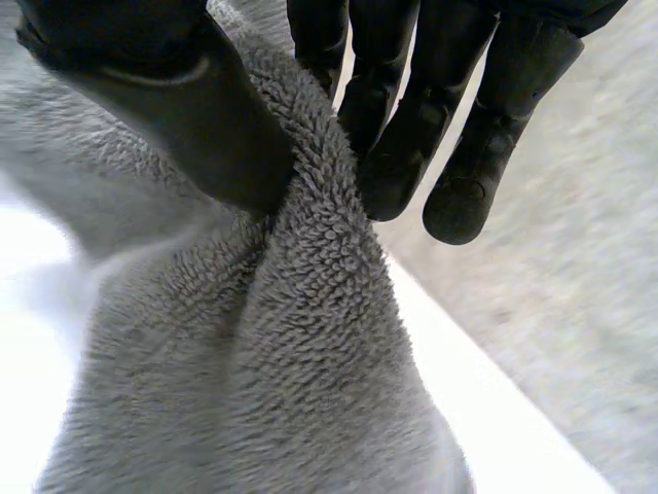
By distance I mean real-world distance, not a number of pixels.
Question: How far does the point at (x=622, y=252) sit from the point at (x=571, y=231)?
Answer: 6.9 centimetres.

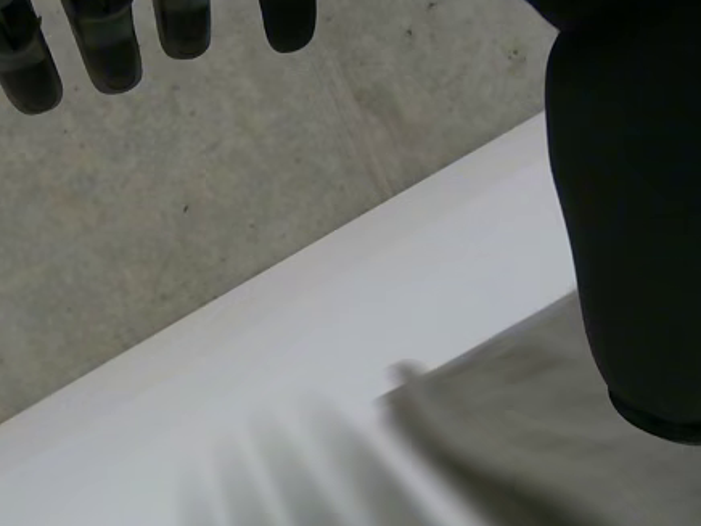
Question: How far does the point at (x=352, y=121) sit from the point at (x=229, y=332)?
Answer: 28.5 centimetres.

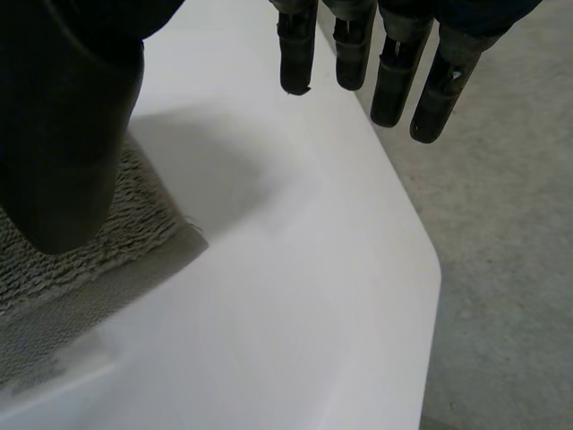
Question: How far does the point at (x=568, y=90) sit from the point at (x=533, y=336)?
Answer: 38.5 centimetres.

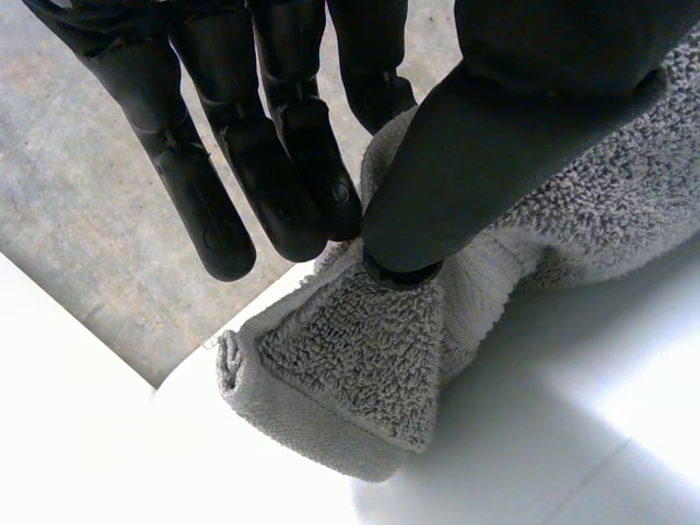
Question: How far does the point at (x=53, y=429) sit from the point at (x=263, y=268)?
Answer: 32.1 centimetres.

